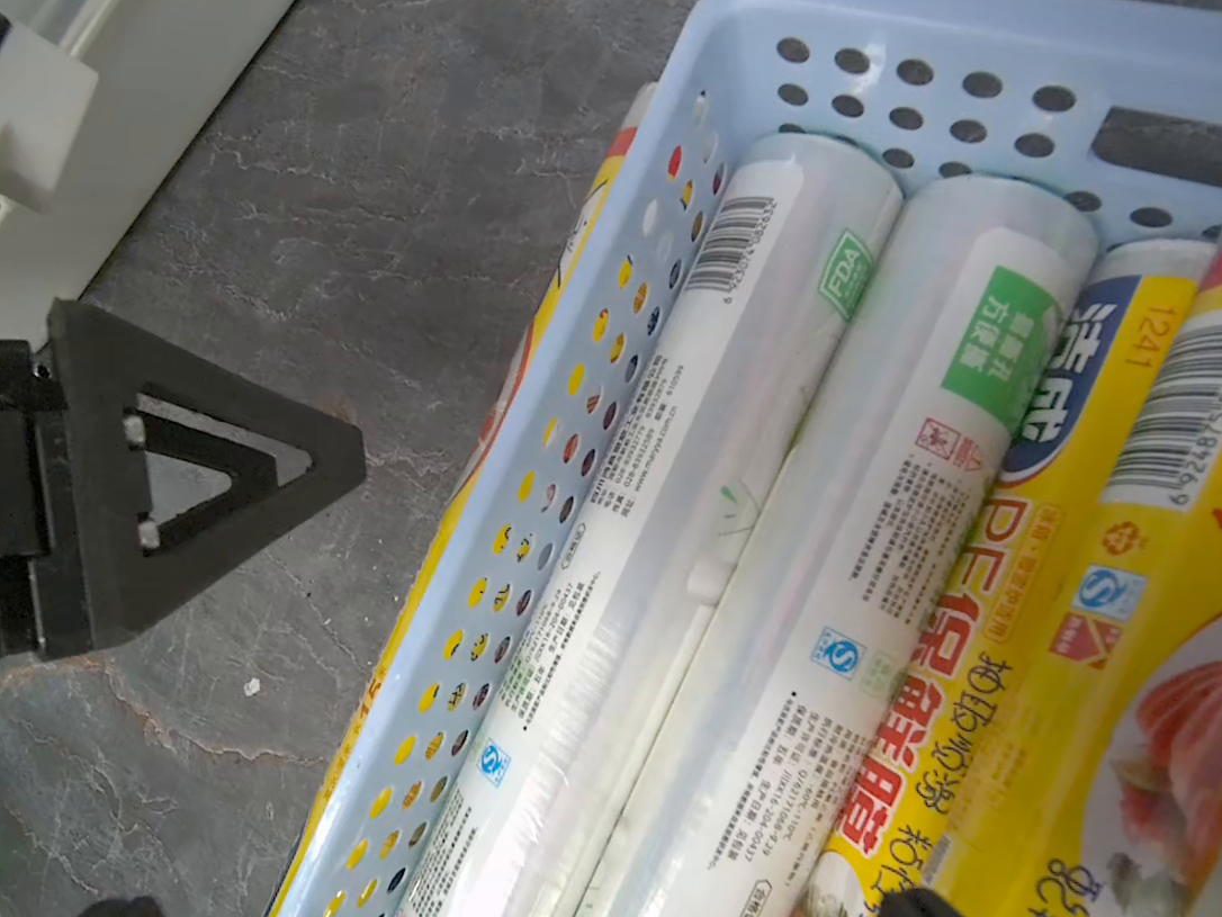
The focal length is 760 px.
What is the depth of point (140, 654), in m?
0.333
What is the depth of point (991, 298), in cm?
18.6
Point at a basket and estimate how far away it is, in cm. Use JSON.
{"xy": [1132, 105], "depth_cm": 16.3}
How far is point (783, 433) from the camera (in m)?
0.209
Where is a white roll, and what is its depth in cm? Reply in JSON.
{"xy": [809, 207], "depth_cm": 20.7}
